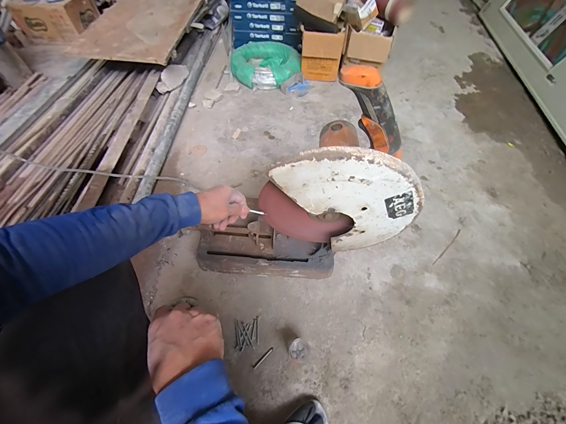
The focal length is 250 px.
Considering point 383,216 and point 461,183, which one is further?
point 461,183

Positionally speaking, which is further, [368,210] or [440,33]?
[440,33]

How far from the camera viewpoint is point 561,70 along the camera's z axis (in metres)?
1.351

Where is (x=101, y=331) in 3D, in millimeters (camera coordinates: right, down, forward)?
(-284, 188, 387)

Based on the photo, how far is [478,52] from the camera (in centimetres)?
179.4

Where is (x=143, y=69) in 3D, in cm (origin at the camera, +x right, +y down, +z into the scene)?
(-74.7, -76.5, 131.9)

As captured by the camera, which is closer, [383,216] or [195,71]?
[383,216]

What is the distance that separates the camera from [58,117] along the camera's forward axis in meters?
1.107

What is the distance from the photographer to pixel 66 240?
0.309 m

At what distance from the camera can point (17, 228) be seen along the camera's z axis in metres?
0.291

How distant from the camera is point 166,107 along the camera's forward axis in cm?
123.9

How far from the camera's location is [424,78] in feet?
5.238

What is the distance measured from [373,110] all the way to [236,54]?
1.397m

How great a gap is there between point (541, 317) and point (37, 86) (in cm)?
237.6

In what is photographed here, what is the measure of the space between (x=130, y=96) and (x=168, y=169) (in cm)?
49.4

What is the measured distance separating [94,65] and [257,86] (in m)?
0.864

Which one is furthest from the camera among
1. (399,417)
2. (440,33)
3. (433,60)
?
(440,33)

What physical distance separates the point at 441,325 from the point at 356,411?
365 millimetres

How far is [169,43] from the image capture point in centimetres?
116.9

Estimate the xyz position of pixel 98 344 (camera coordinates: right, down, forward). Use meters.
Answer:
(-0.284, 0.205, 0.381)

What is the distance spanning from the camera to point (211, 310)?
76.8 centimetres

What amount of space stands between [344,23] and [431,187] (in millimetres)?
1012

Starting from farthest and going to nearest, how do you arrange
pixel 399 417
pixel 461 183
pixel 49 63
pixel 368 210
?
pixel 49 63
pixel 461 183
pixel 399 417
pixel 368 210
